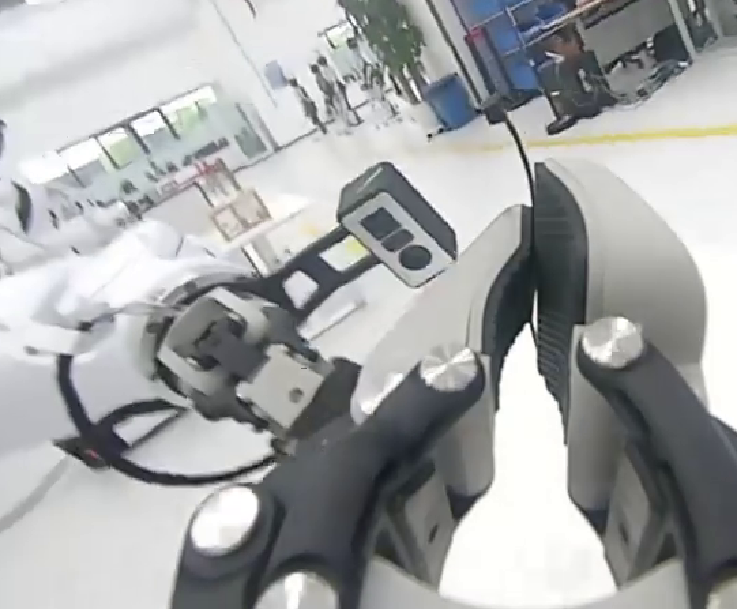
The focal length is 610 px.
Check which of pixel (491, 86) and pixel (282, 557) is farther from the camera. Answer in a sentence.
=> Of pixel (491, 86) and pixel (282, 557), the more distant from the viewpoint is pixel (491, 86).
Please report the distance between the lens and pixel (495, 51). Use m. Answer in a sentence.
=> Pixel (495, 51) lies at roughly 4.56 metres from the camera.
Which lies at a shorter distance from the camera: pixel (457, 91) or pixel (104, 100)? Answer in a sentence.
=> Between pixel (457, 91) and pixel (104, 100), the lens is nearest to pixel (457, 91).
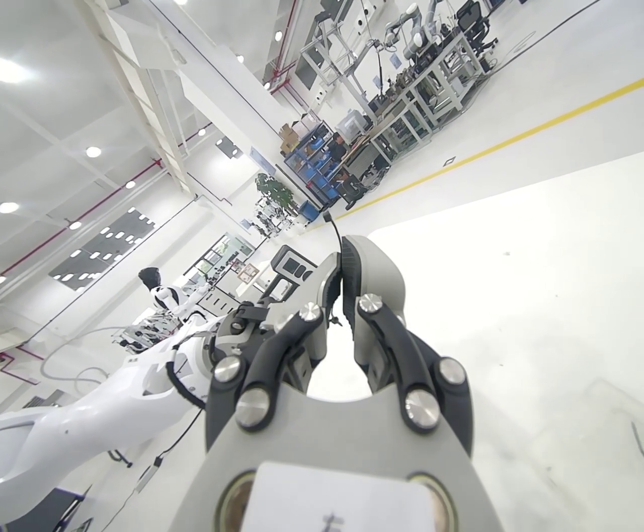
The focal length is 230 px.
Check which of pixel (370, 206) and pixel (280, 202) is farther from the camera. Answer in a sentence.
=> Of pixel (370, 206) and pixel (280, 202), the more distant from the viewpoint is pixel (280, 202).
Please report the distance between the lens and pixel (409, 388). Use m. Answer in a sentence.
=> Pixel (409, 388) lies at roughly 0.06 metres from the camera.
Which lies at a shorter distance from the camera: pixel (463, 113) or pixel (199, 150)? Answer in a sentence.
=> Between pixel (463, 113) and pixel (199, 150), the lens is nearest to pixel (463, 113).
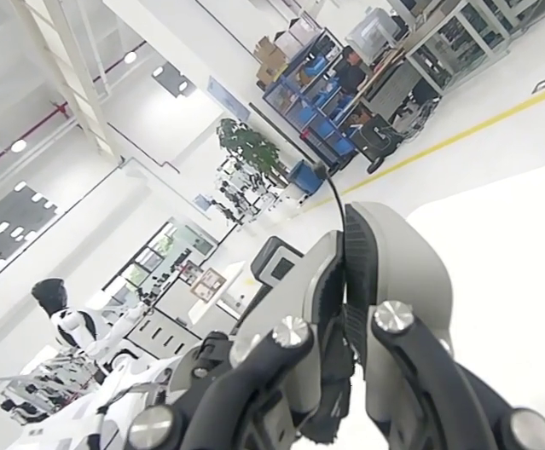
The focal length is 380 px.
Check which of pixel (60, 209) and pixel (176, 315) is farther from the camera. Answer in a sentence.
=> Of pixel (60, 209) and pixel (176, 315), the more distant from the viewpoint is pixel (60, 209).
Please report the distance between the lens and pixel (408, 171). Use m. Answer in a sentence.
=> Pixel (408, 171) lies at roughly 3.19 metres from the camera.
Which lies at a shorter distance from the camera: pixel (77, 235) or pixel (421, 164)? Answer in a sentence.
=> Between pixel (77, 235) and pixel (421, 164), the lens is nearest to pixel (421, 164).
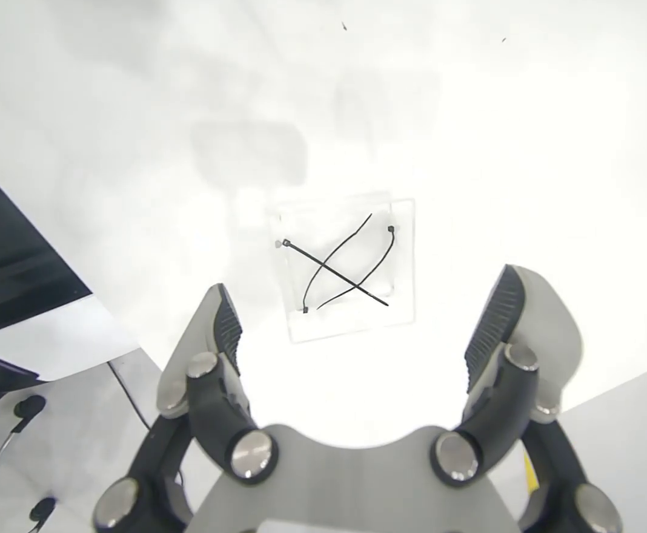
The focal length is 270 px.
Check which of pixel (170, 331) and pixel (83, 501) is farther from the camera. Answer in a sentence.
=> Of pixel (170, 331) and pixel (83, 501), the more distant from the viewpoint is pixel (83, 501).
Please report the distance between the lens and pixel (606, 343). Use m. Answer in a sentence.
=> Pixel (606, 343) lies at roughly 0.27 metres from the camera.
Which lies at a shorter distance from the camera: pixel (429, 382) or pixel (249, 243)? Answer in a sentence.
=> Between pixel (429, 382) and pixel (249, 243), the lens is nearest to pixel (249, 243).
